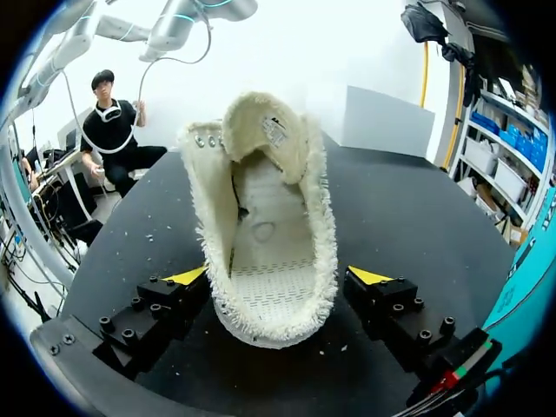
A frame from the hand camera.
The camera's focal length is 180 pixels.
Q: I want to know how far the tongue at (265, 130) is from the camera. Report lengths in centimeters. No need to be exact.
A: 14 cm.
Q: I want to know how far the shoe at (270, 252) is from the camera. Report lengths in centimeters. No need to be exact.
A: 13 cm.
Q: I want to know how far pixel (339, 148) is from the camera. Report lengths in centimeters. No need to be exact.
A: 37 cm.
